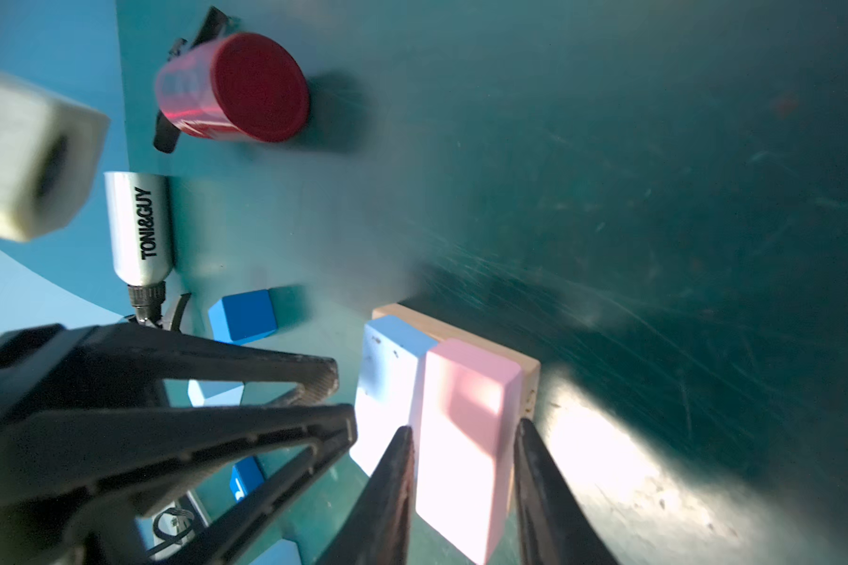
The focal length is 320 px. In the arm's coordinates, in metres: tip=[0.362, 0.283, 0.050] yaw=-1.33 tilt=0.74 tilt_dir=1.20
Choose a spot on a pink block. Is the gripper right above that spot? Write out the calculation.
Pink block: pixel (472, 381)
Spot straight below the gripper: (461, 432)
Gap right in the picture ≈ 0.004 m
Gap up in the picture ≈ 0.016 m
Picture right, in the arm's axes = (cos(yaw), sin(yaw)) = (cos(-1.33), sin(-1.33)) = (0.238, -0.971)
Picture up, in the arm's axes = (-sin(yaw), cos(yaw)) = (0.971, 0.238)
Move = gap right * picture right + gap up * picture up = 0.004 * (0.238, -0.971) + 0.016 * (0.971, 0.238) = (0.016, 0.000) m
Target = tip + move = (0.362, 0.283) + (0.016, 0.000) = (0.378, 0.283) m
Length of the move = sqrt(0.016^2 + 0.000^2) = 0.016 m
Lined up (within 0.02 m)? 0.016 < 0.02, so yes
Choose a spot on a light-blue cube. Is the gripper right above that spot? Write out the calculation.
Light-blue cube: pixel (243, 320)
Spot straight below the gripper: (461, 432)
Gap right in the picture ≈ -0.187 m
Gap up in the picture ≈ 0.004 m
Picture right, in the arm's axes = (cos(yaw), sin(yaw)) = (cos(-1.33), sin(-1.33)) = (0.238, -0.971)
Picture up, in the arm's axes = (-sin(yaw), cos(yaw)) = (0.971, 0.238)
Move = gap right * picture right + gap up * picture up = -0.187 * (0.238, -0.971) + 0.004 * (0.971, 0.238) = (-0.041, 0.183) m
Target = tip + move = (0.362, 0.283) + (-0.041, 0.183) = (0.321, 0.466) m
Length of the move = sqrt((-0.041)^2 + 0.183^2) = 0.188 m
Lined up (within 0.02 m)? 0.188 >= 0.02, so no
